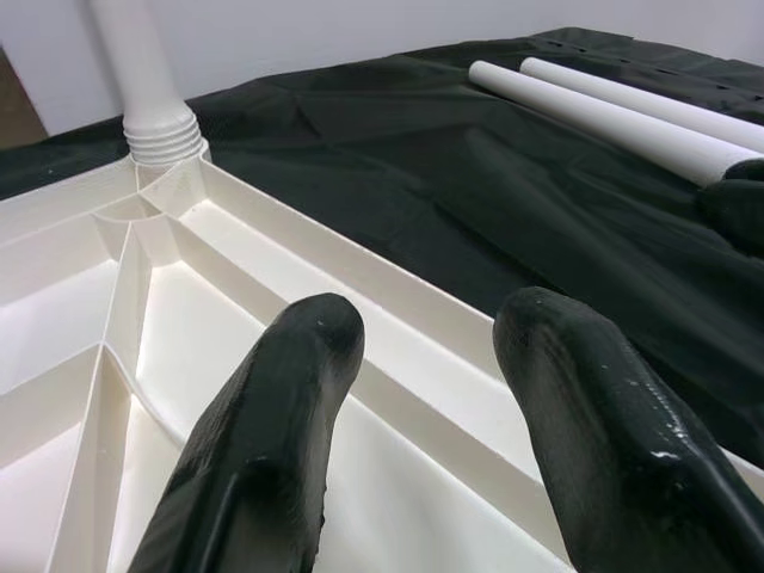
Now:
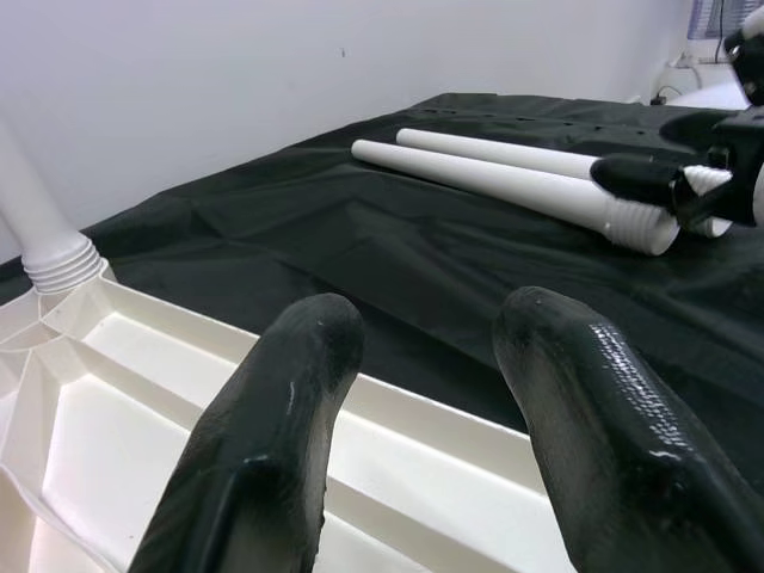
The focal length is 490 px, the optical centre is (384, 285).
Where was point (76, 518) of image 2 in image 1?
[170, 417]
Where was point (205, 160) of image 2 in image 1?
[314, 51]
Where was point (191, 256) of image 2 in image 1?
[291, 154]
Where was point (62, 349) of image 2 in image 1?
[160, 228]
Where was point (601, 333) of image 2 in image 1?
on the gripper
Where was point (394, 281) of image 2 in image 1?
[522, 226]
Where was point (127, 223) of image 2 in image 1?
[226, 105]
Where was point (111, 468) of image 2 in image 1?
[206, 370]
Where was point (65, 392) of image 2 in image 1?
[156, 275]
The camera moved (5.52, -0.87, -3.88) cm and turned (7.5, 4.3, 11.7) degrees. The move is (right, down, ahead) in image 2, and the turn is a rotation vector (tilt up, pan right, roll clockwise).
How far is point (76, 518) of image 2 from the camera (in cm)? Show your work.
Match in image 1: (170, 417)
Lens distortion: small
Corrected for the turn = (170, 417) rotated by (-7.5, -4.3, -11.7) degrees = (153, 544)
Disparity in x = 153 - 76 = 77 px
Pixels from centre = 153 - 384 = -231 px
Depth = (focal length * move right - pixels from centre * move ahead) / disparity = (490 * 5.52 - (-231) * (-3.88)) / 77 = (2704.8 - 896.28) / 77 = 1808.52 / 77 = 23.5 cm
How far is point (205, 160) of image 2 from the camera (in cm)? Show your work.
Match in image 1: (314, 51)
Lens distortion: small
Corrected for the turn = (314, 51) rotated by (-7.5, -4.3, -11.7) degrees = (242, 144)
Disparity in x = 242 - 205 = 37 px
Pixels from centre = 242 - 384 = -142 px
Depth = (focal length * move right - pixels from centre * move ahead) / disparity = (490 * 5.52 - (-142) * (-3.88)) / 37 = (2704.8 - 550.96) / 37 = 2153.84 / 37 = 58.2 cm
